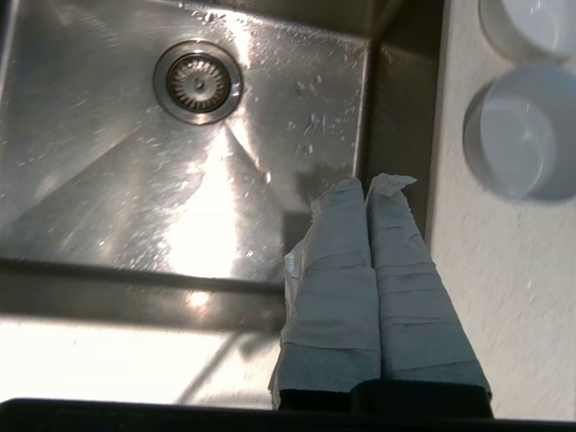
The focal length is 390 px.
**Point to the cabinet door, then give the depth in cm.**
I can't see the cabinet door here.

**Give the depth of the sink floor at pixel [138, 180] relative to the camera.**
approximately 53.4 cm

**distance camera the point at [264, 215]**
approximately 53.8 cm

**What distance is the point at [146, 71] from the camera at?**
approximately 54.8 cm

